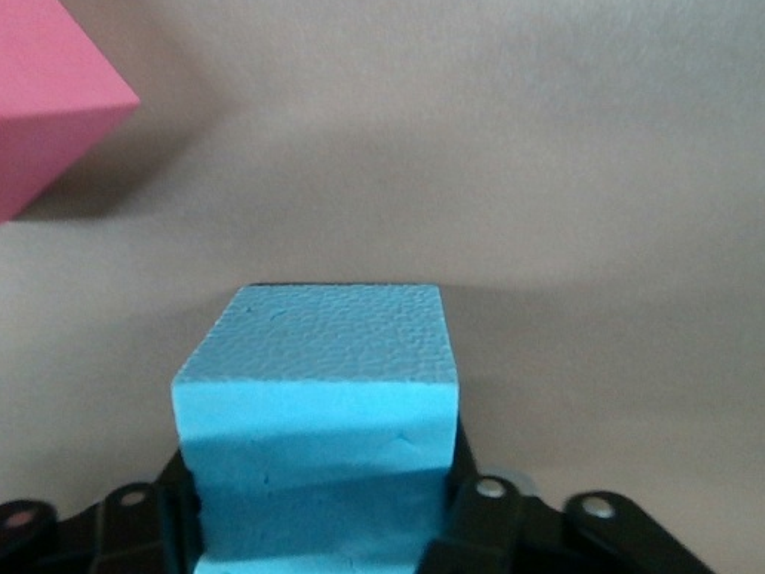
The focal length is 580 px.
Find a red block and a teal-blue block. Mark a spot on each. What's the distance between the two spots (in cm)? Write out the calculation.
Red block: pixel (3, 94), depth ≈ 11.0 cm
Teal-blue block: pixel (316, 395), depth ≈ 11.6 cm
Offset across the image ≈ 8.5 cm
Depth offset = 11.6 − 11.0 = 0.6 cm
Straight-line distance = √(offset across the image² + depth offset²) = √(8.5² + 0.6²) = 8.5 cm
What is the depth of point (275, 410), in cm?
11.8
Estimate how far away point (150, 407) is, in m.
0.19
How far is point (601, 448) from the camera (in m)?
0.18
